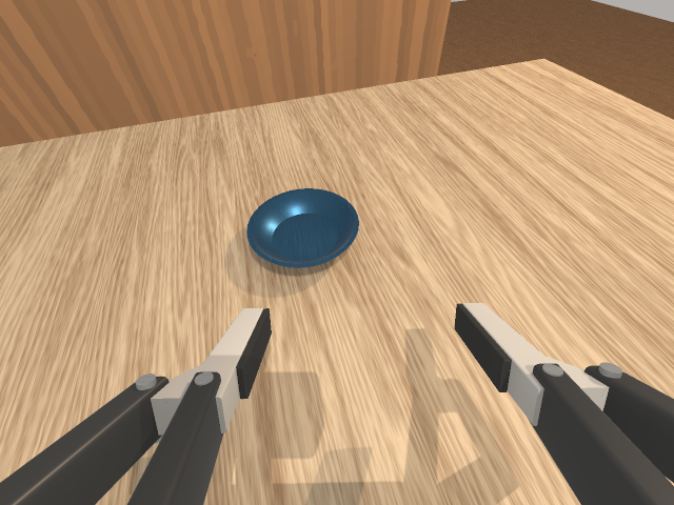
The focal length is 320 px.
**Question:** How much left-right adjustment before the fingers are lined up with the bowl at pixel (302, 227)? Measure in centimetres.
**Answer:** 3.5 cm to the left.

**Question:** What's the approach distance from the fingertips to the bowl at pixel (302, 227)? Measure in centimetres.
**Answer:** 11.1 cm.

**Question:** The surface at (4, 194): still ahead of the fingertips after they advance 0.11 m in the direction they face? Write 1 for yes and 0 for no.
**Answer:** 1

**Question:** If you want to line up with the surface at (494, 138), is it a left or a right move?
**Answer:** Right.

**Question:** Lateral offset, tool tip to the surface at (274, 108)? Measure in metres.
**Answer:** 0.081 m to the left.

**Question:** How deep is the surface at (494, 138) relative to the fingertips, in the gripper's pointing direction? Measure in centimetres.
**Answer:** 21.0 cm.

